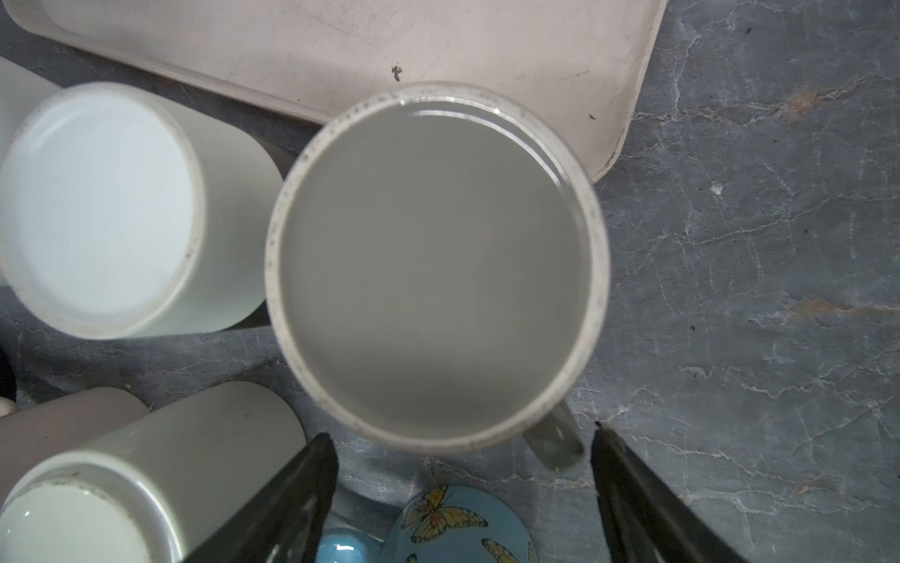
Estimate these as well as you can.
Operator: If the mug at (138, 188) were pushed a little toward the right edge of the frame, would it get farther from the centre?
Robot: no
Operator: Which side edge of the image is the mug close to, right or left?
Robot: left
